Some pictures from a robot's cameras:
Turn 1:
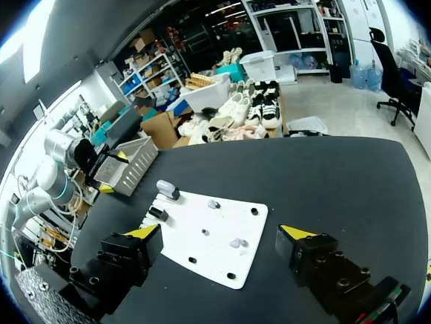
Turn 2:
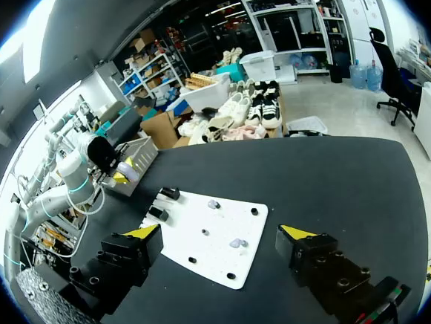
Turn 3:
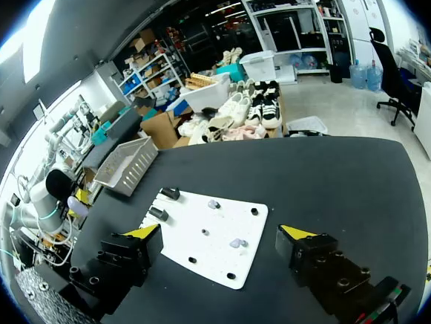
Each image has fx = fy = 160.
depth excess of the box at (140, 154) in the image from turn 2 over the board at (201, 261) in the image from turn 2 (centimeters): 29.3
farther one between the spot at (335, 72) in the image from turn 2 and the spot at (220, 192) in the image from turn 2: spot at (335, 72) in the image from turn 2
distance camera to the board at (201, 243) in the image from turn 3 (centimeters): 26.6
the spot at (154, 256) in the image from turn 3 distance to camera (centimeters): 8.0
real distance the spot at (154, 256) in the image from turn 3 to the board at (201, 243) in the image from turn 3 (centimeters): 20.9
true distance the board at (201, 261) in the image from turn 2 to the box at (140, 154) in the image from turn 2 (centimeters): 43.7
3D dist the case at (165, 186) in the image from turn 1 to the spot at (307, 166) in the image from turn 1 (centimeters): 31.8
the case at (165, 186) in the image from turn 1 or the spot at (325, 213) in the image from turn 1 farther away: case at (165, 186) in the image from turn 1
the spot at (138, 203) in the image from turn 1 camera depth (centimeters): 44.1
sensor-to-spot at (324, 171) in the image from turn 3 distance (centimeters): 26.3
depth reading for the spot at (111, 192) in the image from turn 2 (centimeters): 58.5
